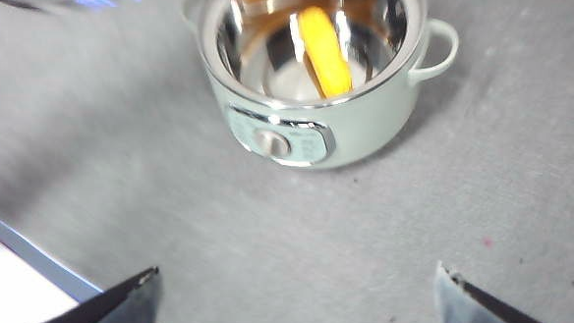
How far apart sideways are the gripper tips and the yellow corn, and in what direction?
Right by 1.3 centimetres.
With 100 centimetres more along my pointing direction, would I still be short of the yellow corn? (Y/N)
N.
